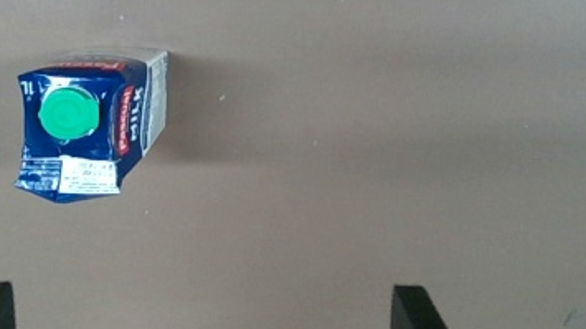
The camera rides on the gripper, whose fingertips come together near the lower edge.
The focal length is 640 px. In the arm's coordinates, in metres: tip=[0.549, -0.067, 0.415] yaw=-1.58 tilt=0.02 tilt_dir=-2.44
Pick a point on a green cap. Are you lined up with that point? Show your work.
Green cap: at (66, 108)
Going straight down, the gripper lands at: (226, 102)
Offset right in the picture ≈ -0.092 m
Offset up in the picture ≈ 0.026 m
Picture right, in the arm's axes = (cos(yaw), sin(yaw)) = (cos(-1.58), sin(-1.58)) = (-0.009, -1.000)
Picture up, in the arm's axes = (-sin(yaw), cos(yaw)) = (1.000, -0.009)
Move = offset right · picture right + offset up · picture up = -0.092 · (-0.009, -1.000) + 0.026 · (1.000, -0.009) = (0.027, 0.092) m
Target = tip + move = (0.549, -0.067) + (0.027, 0.092) = (0.576, 0.025) m
Length of the move = √(0.027² + 0.092²) = 0.096 m
Lined up (within 0.02 m)? 0.096 ≥ 0.02, so no
